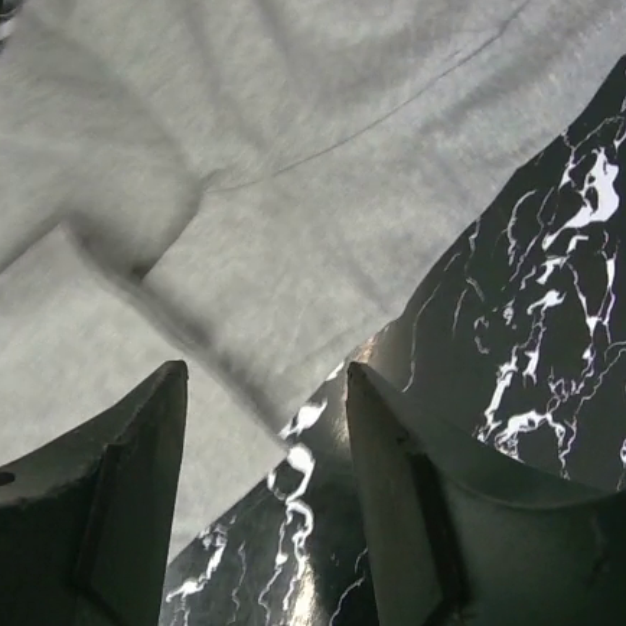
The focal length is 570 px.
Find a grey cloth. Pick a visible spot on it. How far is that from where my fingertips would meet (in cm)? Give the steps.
Where the fingertips would meet: at (263, 377), depth ≈ 14.9 cm
Grey cloth: at (261, 134), depth ≈ 26.0 cm
Forward = object depth − fingertip depth = 26.0 − 14.9 = 11.1 cm
Right of the fingertips ≈ -0.2 cm
Down from the fingertips ≈ -9.7 cm
Total distance = √(forward² + right² + down²) = √(11.1² + (-0.2)² + (-9.7)²) = 14.7 cm
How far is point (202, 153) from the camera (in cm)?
25.9
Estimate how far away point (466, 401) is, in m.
0.329
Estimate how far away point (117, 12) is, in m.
0.236
